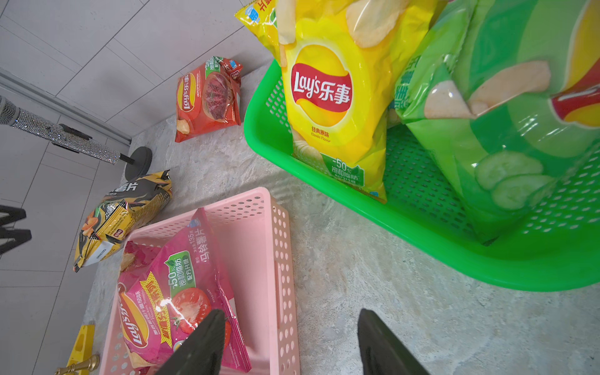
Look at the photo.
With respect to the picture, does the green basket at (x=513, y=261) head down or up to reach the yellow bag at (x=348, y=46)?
Up
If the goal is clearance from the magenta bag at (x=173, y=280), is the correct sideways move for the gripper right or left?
Right
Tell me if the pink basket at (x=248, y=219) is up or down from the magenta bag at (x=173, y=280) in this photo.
Up
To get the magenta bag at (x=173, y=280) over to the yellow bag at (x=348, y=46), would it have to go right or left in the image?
Right
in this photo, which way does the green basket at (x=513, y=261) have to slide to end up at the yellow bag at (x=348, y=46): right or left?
Left
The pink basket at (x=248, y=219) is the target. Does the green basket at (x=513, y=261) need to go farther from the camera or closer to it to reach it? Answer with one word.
Farther
